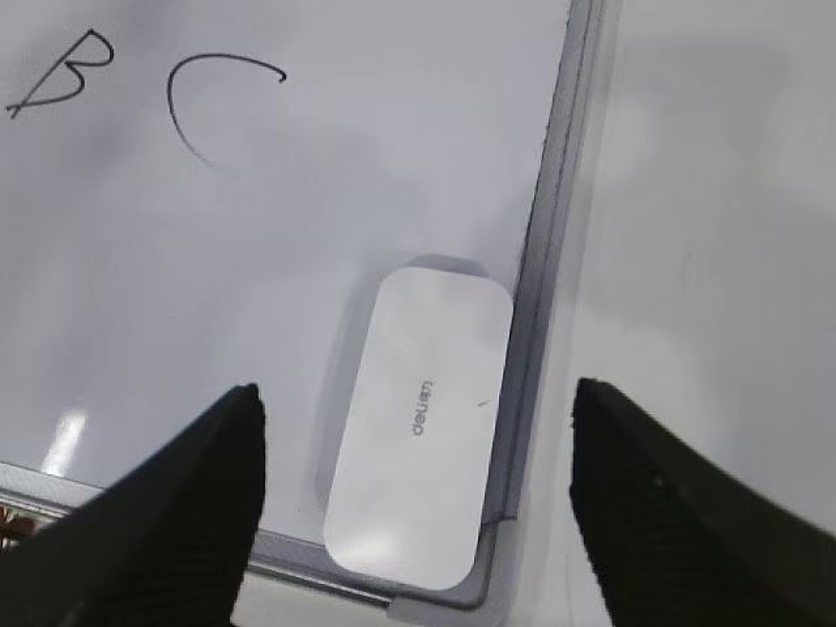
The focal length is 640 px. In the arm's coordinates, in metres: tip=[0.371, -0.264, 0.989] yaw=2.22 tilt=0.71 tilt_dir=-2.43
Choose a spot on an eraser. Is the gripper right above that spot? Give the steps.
Eraser: pixel (418, 438)
Going straight down, the gripper lands at: (425, 450)
Offset right in the picture ≈ -0.003 m
Offset up in the picture ≈ 0.005 m
Picture right, in the arm's axes = (cos(yaw), sin(yaw)) = (cos(2.22), sin(2.22)) = (-0.605, 0.797)
Picture up, in the arm's axes = (-sin(yaw), cos(yaw)) = (-0.797, -0.605)
Move = offset right × picture right + offset up × picture up = -0.003 × (-0.605, 0.797) + 0.005 × (-0.797, -0.605) = (-0.002, -0.005) m
New position = tip + move = (0.371, -0.264) + (-0.002, -0.005) = (0.369, -0.269) m
Distance to move = √((-0.002)² + (-0.005)²) = 0.005 m
Lined up (within 0.02 m)? 0.005 < 0.02, so yes
